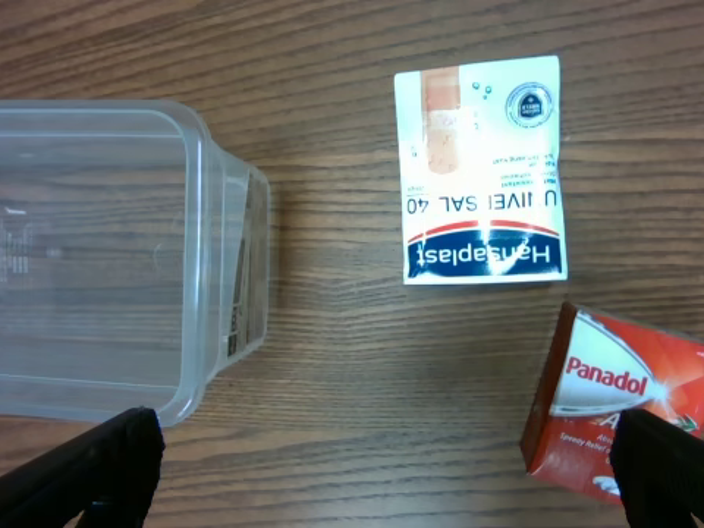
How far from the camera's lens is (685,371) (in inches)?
8.40

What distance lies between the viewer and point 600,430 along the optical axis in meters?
0.22

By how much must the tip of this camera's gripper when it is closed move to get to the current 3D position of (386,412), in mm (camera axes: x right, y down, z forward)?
(15, 52, 183)

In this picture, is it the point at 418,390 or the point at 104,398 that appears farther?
the point at 104,398

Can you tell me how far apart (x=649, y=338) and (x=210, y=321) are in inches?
7.89

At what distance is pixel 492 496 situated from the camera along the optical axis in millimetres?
265

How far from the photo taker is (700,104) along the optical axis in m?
0.23

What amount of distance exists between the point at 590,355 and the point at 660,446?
0.16 metres

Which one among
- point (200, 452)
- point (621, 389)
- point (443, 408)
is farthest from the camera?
point (200, 452)

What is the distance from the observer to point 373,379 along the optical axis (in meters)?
0.28

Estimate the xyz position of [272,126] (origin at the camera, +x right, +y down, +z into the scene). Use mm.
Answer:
(-47, -82, 289)

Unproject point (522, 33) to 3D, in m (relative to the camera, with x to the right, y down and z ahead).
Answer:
(0.094, -0.127, 0.254)

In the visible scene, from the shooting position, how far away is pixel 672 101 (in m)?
0.24

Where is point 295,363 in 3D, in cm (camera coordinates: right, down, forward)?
(-3.3, 6.0, 28.9)

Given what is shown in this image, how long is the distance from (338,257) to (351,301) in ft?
0.09

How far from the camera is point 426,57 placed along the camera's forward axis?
0.27 meters

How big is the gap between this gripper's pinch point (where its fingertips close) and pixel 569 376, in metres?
0.17

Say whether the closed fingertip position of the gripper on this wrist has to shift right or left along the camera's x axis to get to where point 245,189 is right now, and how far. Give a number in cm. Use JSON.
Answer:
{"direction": "left", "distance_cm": 5.8}

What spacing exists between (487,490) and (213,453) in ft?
0.55

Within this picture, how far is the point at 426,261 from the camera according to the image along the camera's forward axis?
233mm

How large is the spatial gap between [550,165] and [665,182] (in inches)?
2.98

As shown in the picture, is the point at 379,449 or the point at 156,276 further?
the point at 156,276

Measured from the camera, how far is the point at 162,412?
0.648 ft

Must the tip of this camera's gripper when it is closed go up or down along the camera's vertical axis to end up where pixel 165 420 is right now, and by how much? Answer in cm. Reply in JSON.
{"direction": "down", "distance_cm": 2.9}

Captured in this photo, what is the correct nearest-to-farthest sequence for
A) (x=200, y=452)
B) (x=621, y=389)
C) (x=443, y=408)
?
(x=621, y=389) → (x=443, y=408) → (x=200, y=452)

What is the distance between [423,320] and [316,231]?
0.268 ft
